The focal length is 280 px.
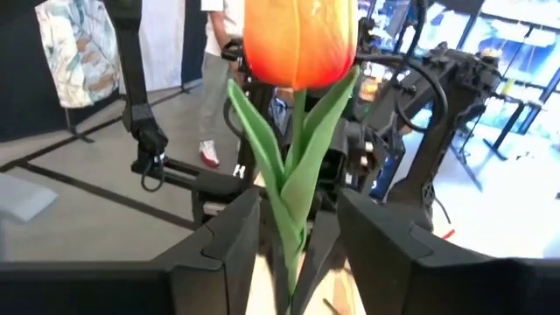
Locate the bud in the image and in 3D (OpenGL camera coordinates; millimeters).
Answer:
(299, 39), at (7, 37, -91)

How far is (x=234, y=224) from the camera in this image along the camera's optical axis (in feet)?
0.247

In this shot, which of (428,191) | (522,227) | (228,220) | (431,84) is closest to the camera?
(228,220)

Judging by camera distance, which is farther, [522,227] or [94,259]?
[522,227]

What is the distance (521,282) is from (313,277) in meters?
0.161

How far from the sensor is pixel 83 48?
214.6cm

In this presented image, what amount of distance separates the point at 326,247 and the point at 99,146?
8.049 feet

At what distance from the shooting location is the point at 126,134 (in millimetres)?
2436

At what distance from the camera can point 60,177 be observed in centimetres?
181.1

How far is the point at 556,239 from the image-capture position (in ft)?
7.598

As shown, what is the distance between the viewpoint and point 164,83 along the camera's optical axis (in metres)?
3.279

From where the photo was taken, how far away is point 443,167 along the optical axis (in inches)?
123.46

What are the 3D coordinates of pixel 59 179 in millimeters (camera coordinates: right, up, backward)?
(-1390, -158, -1790)

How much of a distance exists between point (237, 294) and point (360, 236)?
3.9 centimetres

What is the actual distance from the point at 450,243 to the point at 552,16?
4929mm

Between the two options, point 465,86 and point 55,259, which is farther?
point 55,259

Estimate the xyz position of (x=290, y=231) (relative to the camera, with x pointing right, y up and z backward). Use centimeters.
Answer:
(0.6, -3.5, -13.2)

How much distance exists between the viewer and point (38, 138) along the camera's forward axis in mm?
2100
